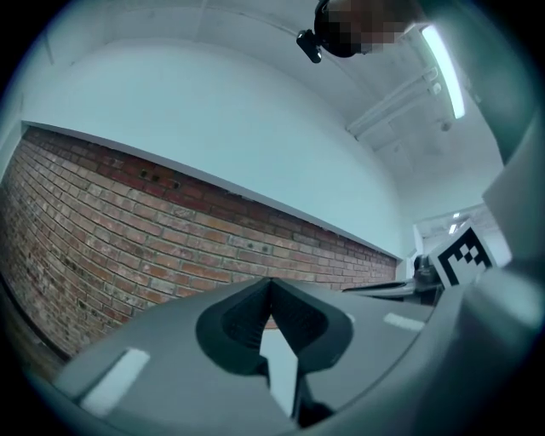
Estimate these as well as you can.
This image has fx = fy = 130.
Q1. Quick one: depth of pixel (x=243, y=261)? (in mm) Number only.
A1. 601

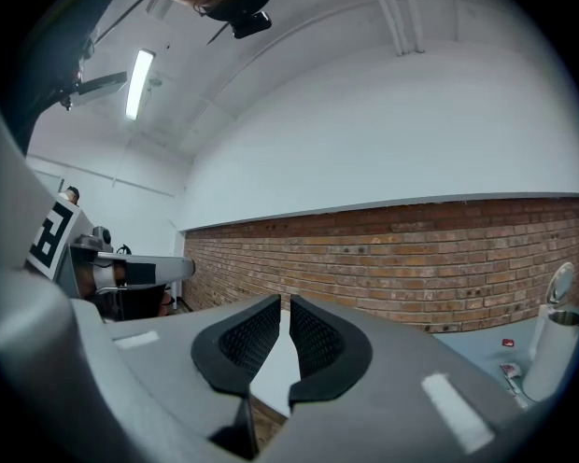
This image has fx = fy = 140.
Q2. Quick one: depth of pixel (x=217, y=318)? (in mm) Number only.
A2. 69

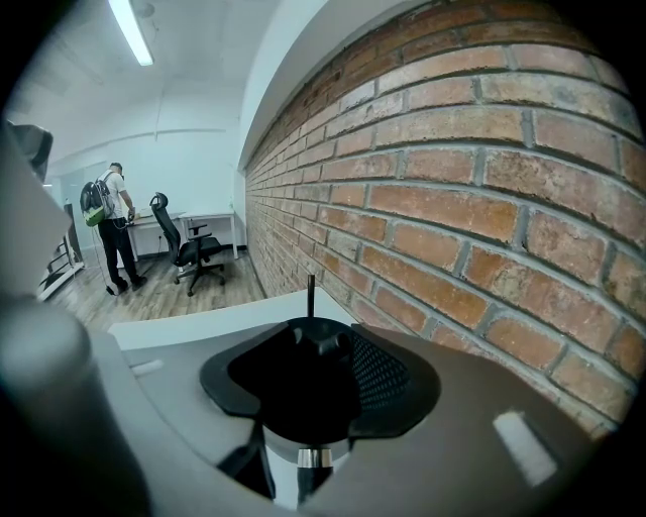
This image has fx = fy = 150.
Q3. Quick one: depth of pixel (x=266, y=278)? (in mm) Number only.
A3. 1213

